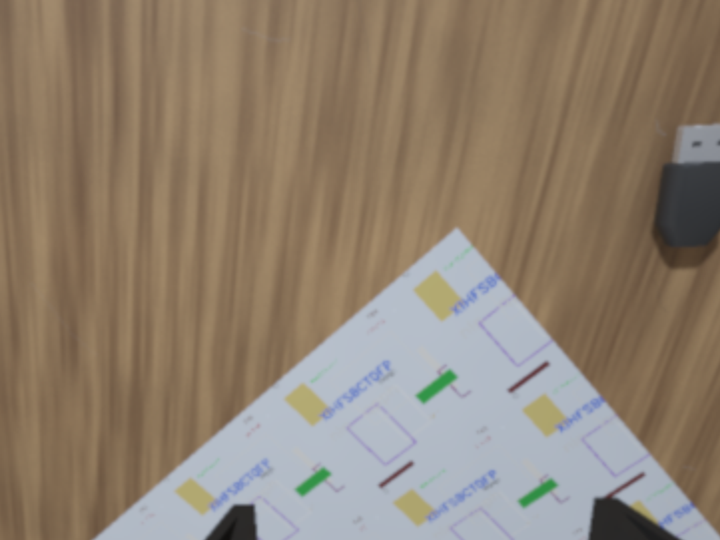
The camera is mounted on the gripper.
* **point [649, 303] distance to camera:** 16.9 cm
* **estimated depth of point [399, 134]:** 15.5 cm
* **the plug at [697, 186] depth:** 15.1 cm
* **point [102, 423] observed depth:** 17.2 cm
